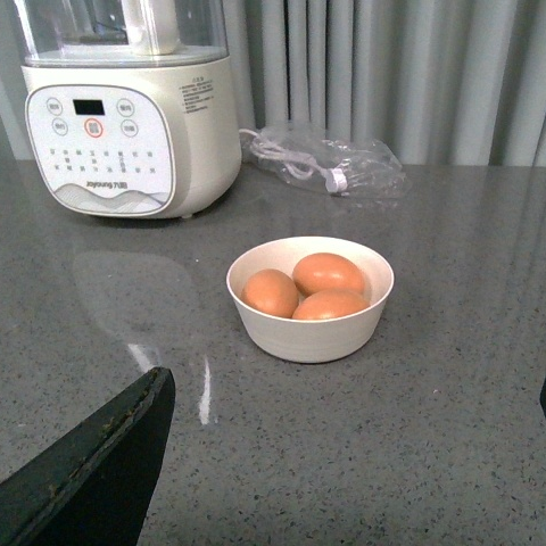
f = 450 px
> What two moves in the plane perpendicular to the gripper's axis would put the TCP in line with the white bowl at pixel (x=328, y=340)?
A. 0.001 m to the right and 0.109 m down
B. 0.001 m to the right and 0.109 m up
A
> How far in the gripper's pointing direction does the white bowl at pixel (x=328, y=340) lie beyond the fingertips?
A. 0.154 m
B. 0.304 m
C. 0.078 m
A
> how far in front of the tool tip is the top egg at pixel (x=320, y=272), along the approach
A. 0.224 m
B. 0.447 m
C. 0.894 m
A
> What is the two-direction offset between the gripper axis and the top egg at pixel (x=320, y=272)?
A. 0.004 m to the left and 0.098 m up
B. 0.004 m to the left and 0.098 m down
B
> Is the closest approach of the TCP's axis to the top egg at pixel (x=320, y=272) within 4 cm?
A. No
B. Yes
A
